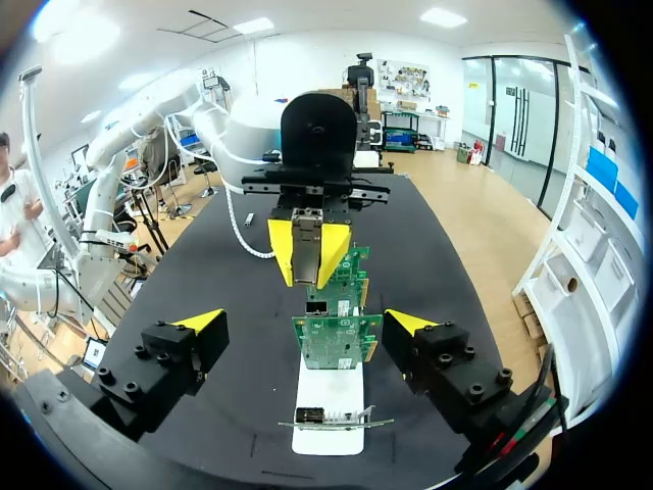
Pixel x=379, y=258 closer than the small metal socket at x=317, y=304? Answer: no
Give the depth of pixel x=402, y=168 relative to the camera. Answer: About 2.71 metres from the camera.
How far does the camera sit from pixel x=220, y=371? Answer: It's about 0.24 metres away.
Estimate the camera's range to the small silver module at x=304, y=230. Answer: About 0.10 metres from the camera.
does pixel x=466, y=232 sit further than 0.7 metres away from the lens Answer: yes
how far between the small silver module at x=304, y=230 and the small metal socket at x=317, y=304 Answer: Estimated: 0.07 metres.
